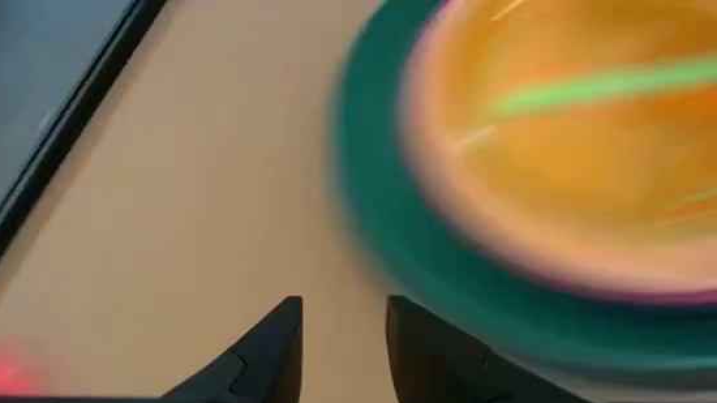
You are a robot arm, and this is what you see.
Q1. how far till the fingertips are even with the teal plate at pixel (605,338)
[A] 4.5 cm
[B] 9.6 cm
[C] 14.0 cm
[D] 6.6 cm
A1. A

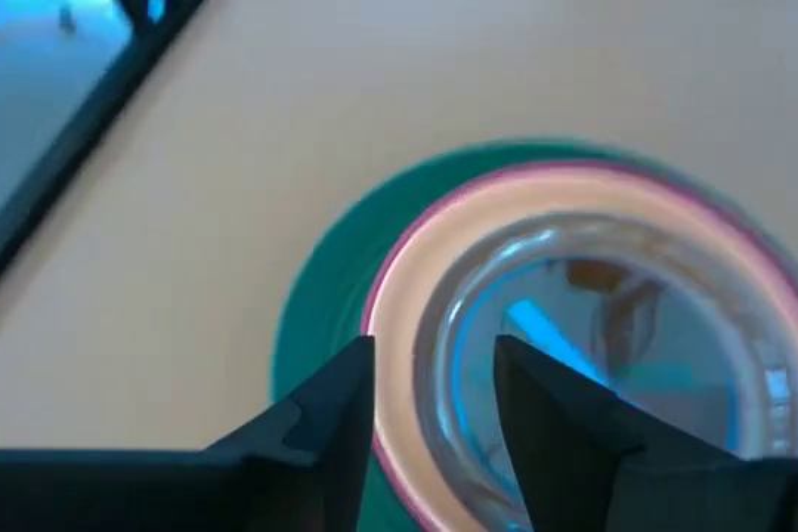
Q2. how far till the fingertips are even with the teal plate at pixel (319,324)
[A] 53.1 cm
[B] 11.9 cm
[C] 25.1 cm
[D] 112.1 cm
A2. B

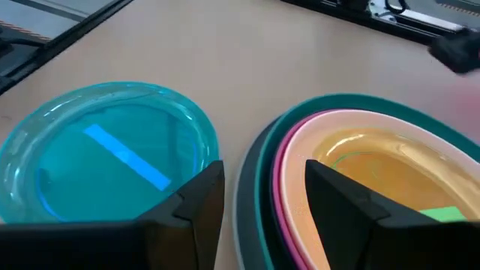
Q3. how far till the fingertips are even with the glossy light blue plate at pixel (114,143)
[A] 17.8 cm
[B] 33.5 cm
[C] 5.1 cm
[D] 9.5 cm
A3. D

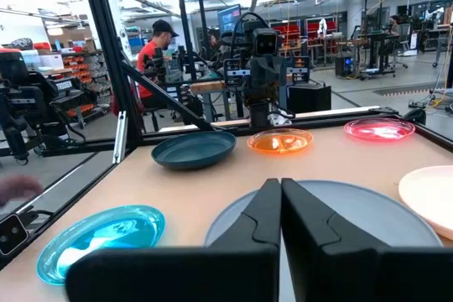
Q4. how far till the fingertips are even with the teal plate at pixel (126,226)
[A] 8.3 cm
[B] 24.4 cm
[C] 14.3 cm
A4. B

